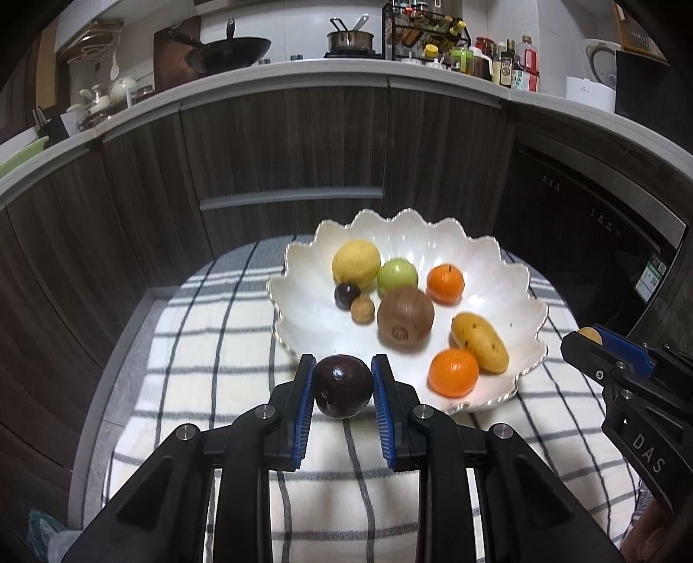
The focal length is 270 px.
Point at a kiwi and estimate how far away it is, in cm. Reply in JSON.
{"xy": [405, 311], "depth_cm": 23.8}
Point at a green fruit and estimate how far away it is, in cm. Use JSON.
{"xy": [398, 272], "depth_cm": 28.6}
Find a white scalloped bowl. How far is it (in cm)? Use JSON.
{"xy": [311, 325], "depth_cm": 26.9}
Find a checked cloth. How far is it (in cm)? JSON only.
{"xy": [217, 362], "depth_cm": 25.2}
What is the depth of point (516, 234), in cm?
67.8
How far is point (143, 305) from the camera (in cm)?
89.6
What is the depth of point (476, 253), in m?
0.314
